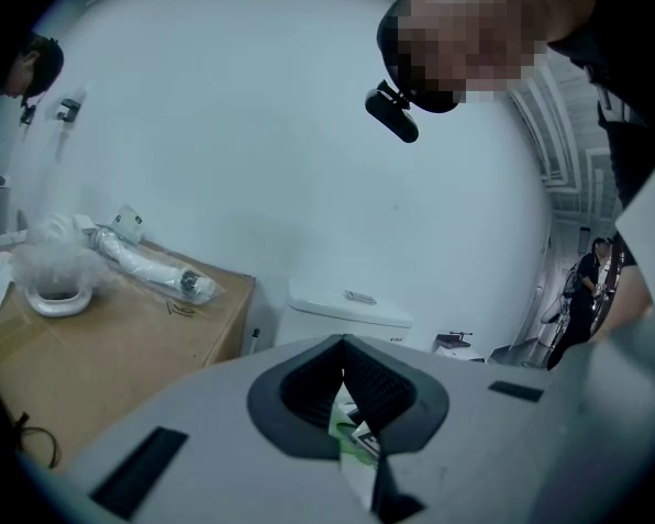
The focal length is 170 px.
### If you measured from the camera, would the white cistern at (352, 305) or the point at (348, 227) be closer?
the white cistern at (352, 305)

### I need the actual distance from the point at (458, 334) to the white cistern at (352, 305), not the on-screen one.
about 88.8 centimetres

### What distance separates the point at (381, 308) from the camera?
about 43.9 centimetres

